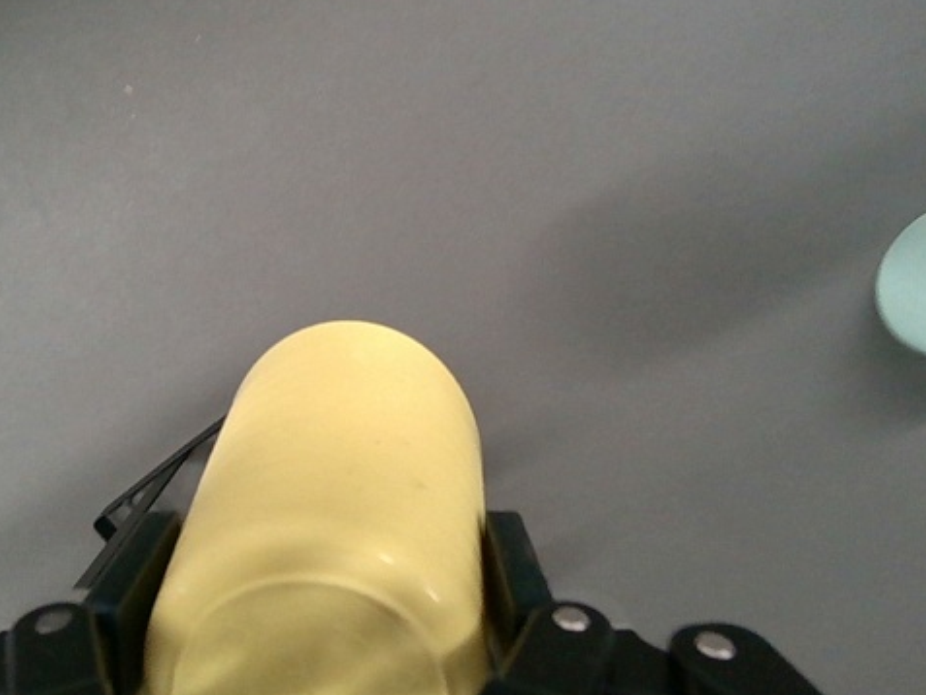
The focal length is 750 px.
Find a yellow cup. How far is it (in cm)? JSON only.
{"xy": [319, 628], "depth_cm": 11.9}
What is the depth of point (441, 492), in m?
0.140
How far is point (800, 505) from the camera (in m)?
0.371
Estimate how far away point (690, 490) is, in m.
0.375
